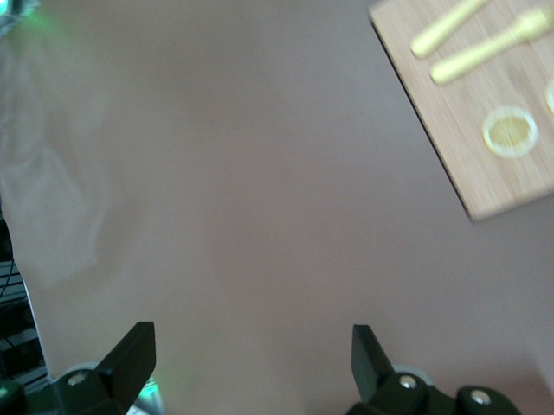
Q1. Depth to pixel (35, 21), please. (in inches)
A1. 29.0

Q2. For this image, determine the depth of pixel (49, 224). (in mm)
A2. 721

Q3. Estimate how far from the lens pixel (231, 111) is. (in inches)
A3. 22.7

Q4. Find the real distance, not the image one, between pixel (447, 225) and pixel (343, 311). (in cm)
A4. 19.9

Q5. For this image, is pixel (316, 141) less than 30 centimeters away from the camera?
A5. No.

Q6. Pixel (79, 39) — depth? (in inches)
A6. 27.3

